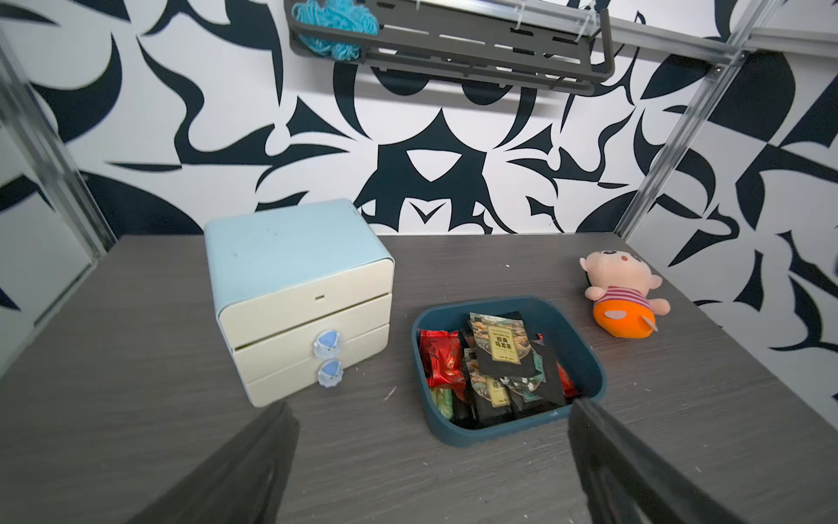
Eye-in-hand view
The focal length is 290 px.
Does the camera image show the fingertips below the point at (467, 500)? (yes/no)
No.
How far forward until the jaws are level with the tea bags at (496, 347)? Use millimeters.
224
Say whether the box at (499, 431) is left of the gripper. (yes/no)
No.
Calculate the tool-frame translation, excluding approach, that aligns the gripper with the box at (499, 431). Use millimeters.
77 right, 206 down
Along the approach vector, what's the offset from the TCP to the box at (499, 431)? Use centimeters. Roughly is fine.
13
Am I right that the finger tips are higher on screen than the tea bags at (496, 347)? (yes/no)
No.
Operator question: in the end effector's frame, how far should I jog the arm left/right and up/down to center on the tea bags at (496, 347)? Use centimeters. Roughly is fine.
9 right, 18 down
